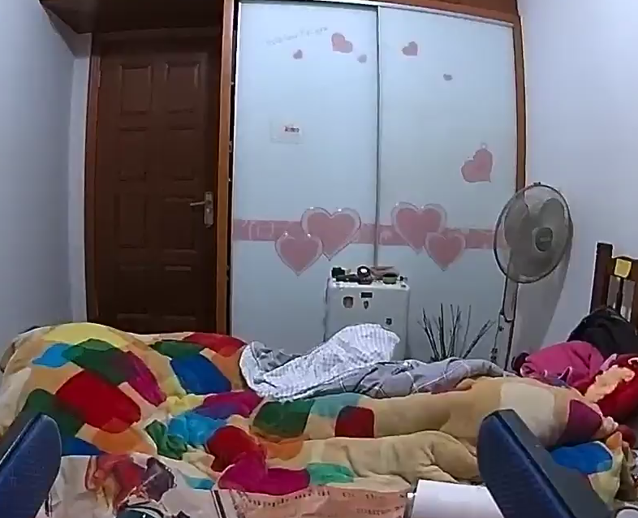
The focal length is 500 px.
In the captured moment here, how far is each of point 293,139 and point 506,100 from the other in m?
1.15

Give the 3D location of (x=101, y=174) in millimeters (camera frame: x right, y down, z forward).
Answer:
(-1325, -528, 2842)

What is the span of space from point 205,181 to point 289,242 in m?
0.82

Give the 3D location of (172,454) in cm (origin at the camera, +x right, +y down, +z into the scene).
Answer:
(-28.7, 39.1, 91.5)

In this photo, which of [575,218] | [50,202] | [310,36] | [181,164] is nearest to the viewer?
[575,218]

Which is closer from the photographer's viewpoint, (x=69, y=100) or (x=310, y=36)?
(x=310, y=36)

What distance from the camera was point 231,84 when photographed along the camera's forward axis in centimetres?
226.6

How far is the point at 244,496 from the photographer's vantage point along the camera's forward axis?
0.75m

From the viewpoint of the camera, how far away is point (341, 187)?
241.0 centimetres

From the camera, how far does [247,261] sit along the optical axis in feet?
7.90

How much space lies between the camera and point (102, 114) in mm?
2795

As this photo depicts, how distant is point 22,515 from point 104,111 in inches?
123.78

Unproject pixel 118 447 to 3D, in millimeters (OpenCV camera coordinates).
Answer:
(-352, 338, 795)

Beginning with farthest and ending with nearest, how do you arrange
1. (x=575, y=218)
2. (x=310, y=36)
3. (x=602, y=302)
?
(x=310, y=36)
(x=575, y=218)
(x=602, y=302)

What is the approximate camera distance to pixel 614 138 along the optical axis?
1699mm

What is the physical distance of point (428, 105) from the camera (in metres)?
2.40

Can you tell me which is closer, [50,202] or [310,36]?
[310,36]

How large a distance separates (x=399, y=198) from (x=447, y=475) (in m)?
1.74

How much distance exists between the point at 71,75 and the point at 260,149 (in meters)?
1.43

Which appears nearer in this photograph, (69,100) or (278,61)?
(278,61)

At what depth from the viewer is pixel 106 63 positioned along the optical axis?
2.76 m

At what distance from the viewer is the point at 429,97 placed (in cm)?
239.2

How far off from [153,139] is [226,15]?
975 mm
